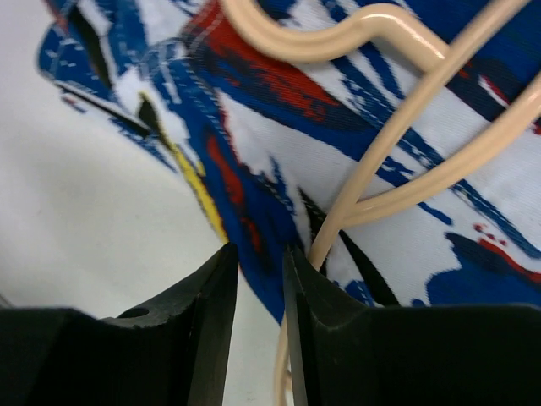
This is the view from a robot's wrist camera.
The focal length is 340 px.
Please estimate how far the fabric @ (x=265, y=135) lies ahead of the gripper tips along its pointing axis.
3.2 centimetres along the approach axis.

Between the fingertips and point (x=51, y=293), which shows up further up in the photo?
The fingertips are further up in the photo.

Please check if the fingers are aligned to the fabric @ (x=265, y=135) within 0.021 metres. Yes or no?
No

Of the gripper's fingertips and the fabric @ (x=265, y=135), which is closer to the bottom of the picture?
The gripper's fingertips are closer to the bottom edge than the fabric @ (x=265, y=135).

